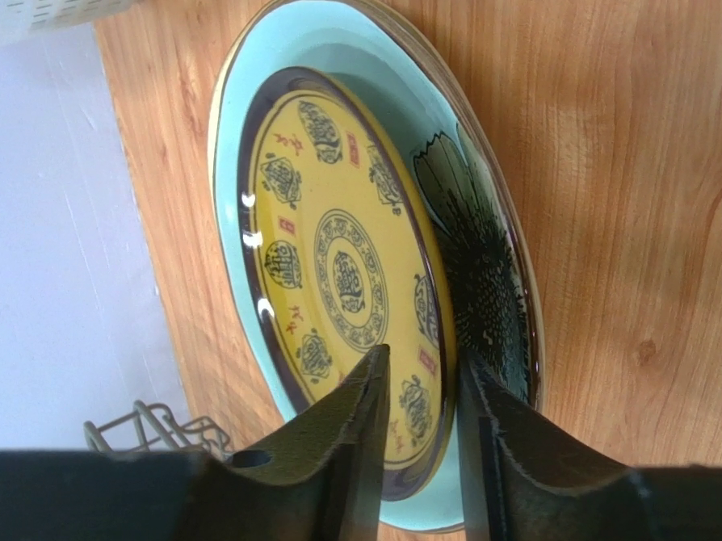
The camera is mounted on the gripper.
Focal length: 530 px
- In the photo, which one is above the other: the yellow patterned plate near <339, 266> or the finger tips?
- the yellow patterned plate near <339, 266>
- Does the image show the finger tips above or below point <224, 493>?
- above
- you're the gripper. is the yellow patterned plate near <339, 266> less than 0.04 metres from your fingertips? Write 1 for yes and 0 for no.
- 0
